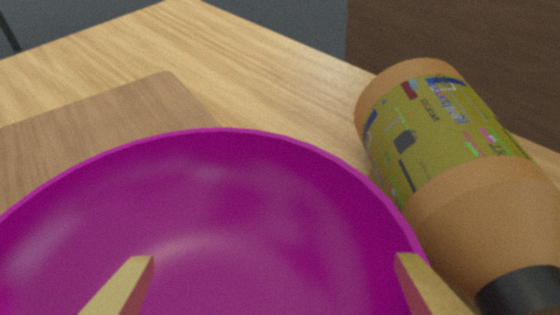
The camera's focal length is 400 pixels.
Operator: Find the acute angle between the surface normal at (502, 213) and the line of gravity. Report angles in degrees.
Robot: About 37 degrees.
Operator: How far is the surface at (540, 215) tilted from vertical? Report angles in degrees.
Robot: About 50 degrees.
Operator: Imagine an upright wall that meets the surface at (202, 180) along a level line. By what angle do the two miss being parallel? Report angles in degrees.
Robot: About 39 degrees.
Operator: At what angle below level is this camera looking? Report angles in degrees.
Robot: About 43 degrees.
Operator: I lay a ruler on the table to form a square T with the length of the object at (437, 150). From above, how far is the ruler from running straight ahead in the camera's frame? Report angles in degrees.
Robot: About 83 degrees.
